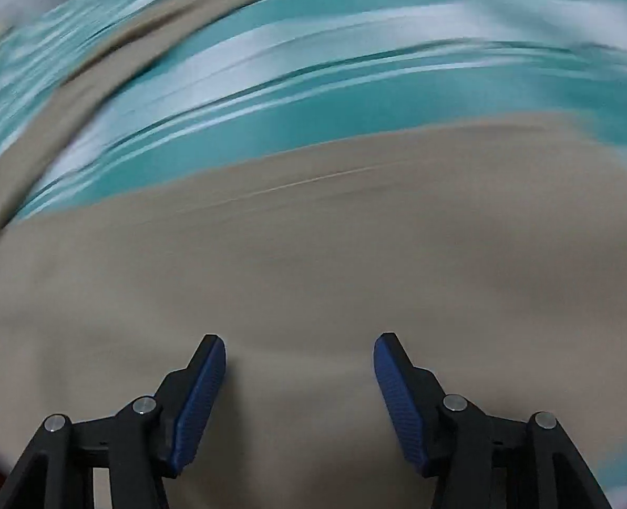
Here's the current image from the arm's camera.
What's the depth of the point at 233,190 in this frame? (in cm) Reply in plain English.
15.6 cm, roughly.
How much is the distance from the point at 252,365 to the point at 233,190? (in cm) Reply in plain English.
I'd say 8.5 cm.
Tell me if the point at 252,365 is nearer to the camera than 30 cm.
Yes.
Estimate the distance that separates the point at 438,74 and the point at 500,138. (in cm) Reply in plain English.
Close to 5.8 cm.
